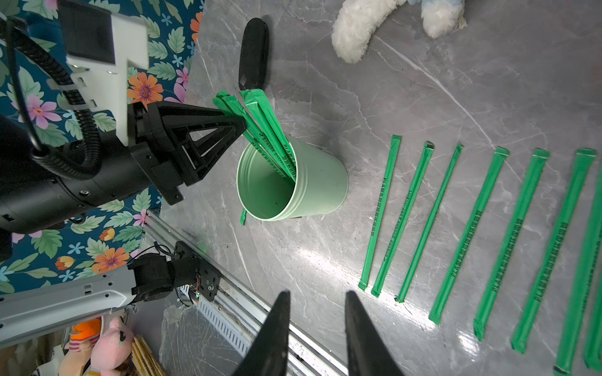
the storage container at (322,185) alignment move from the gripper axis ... right: 0.014 m / down: 0.045 m
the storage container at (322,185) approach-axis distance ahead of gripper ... 0.196 m
